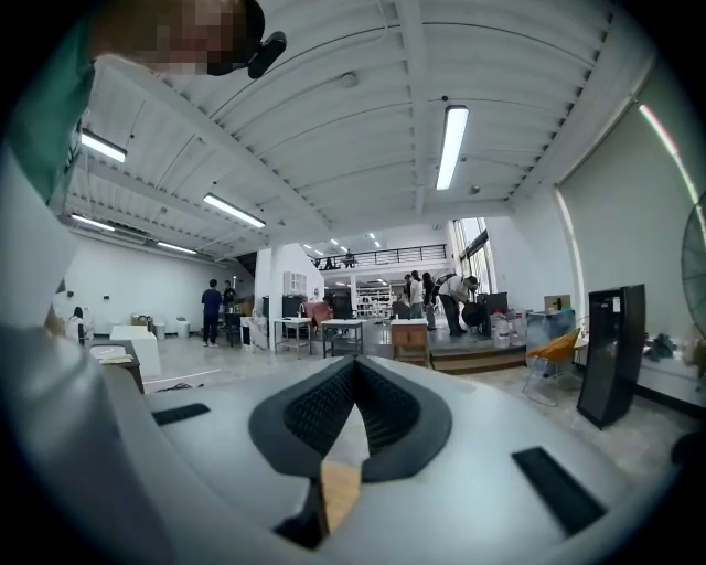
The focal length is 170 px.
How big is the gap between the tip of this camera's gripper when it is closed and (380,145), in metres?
2.33

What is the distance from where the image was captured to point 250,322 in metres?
3.56

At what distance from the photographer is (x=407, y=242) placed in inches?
247.76

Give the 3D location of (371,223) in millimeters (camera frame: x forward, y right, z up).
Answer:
(3549, 349, 1120)

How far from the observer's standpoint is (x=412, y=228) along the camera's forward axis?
6.23 metres

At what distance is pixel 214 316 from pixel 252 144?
13.972 feet

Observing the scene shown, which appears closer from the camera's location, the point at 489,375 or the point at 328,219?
the point at 489,375

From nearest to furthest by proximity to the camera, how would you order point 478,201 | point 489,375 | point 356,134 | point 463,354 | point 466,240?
1. point 356,134
2. point 489,375
3. point 463,354
4. point 478,201
5. point 466,240

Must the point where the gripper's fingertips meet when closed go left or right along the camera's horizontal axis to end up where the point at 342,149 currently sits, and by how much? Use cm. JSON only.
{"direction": "left", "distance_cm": 15.4}

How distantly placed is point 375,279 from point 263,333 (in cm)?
446.8

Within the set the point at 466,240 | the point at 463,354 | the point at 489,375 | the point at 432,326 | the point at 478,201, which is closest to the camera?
the point at 489,375

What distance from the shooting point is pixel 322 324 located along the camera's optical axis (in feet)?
10.48

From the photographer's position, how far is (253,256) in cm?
526.6

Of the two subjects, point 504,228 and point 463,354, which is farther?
point 504,228

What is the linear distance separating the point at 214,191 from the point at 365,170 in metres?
2.60

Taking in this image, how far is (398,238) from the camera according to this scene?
6.35m

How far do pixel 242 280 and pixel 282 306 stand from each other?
321.6 centimetres

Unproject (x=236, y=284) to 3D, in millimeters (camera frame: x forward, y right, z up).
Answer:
(5743, -4699, -392)

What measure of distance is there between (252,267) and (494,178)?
7.07 meters

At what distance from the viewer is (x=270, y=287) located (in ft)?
13.42

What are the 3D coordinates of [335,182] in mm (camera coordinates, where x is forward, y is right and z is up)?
(2460, -312, 1474)

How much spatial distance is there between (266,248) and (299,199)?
2.38 m

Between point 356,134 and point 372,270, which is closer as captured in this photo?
point 356,134

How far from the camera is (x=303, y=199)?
2820 mm

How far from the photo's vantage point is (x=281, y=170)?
2060mm

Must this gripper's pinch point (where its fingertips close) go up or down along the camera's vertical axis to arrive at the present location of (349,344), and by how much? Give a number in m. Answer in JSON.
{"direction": "down", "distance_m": 1.433}

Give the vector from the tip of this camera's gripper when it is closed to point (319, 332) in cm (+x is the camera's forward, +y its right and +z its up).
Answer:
(391.6, -90.6, -143.1)
